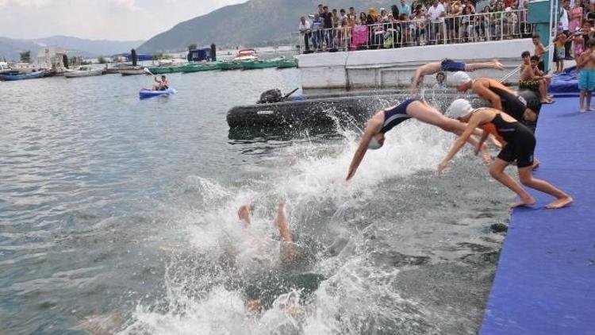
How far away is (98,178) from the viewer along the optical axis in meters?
12.6

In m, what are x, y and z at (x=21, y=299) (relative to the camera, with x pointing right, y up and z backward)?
(-3.49, -1.67, -6.48)

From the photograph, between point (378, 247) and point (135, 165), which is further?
point (135, 165)

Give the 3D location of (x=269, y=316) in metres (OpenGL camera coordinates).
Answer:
(-0.28, -1.49, -5.15)

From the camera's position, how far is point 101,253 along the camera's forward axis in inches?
302

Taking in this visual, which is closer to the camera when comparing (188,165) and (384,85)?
(188,165)

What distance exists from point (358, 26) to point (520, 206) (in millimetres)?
18918

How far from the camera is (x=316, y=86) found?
25828 mm

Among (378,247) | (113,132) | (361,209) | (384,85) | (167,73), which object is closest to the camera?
(378,247)

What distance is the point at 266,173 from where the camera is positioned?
1184 centimetres

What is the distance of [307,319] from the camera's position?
5129 mm

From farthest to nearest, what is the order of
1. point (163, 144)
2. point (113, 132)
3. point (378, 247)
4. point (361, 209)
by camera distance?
point (113, 132) > point (163, 144) > point (361, 209) > point (378, 247)

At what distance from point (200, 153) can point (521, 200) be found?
10.3 metres

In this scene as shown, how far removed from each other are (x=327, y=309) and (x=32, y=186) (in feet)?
31.2

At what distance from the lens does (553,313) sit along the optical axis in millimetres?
3926

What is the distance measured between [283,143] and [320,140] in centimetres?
114

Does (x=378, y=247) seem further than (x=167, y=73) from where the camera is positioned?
No

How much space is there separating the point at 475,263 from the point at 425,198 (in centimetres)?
268

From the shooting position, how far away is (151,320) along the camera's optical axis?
5633mm

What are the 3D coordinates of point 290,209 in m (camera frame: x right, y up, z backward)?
(-0.12, -0.72, -8.83)

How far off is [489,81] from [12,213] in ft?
30.1

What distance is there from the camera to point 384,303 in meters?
5.44

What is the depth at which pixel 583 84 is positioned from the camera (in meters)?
10.9
